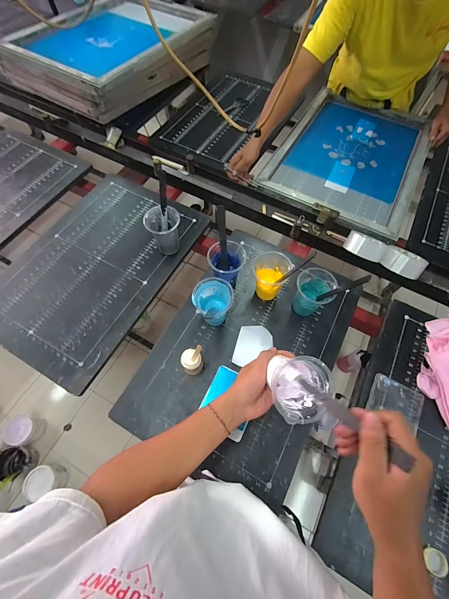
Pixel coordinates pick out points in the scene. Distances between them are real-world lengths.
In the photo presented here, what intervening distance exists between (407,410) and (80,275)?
85.5 centimetres

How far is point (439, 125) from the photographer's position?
946mm

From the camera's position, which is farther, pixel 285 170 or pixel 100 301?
pixel 285 170

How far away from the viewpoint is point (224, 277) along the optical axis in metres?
0.655

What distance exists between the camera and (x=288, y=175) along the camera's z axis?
899mm

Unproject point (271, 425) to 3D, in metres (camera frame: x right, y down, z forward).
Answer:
(0.102, 0.270, 0.568)

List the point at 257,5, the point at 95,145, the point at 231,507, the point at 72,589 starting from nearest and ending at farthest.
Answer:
the point at 72,589, the point at 231,507, the point at 95,145, the point at 257,5

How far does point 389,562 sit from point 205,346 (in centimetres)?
46.0

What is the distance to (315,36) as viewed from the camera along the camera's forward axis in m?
0.773

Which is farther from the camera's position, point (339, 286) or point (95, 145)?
point (95, 145)

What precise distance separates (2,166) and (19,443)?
3.610 feet

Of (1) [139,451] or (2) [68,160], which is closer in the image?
(1) [139,451]

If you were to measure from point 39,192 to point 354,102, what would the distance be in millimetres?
1193

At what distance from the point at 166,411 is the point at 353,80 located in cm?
122.8

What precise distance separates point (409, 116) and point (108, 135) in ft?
3.693

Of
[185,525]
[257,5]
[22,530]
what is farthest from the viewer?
[257,5]

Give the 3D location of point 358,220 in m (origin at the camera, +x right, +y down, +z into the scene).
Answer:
(0.396, -0.231, 0.781)

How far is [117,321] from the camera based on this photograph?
66.5 centimetres

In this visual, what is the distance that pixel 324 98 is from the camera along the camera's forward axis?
104.8cm

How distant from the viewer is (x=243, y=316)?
26.64 inches

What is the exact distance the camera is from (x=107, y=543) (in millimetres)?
244

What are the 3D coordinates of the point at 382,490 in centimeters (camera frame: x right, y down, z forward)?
(15.1, 18.2, 25.3)

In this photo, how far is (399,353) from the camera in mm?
630
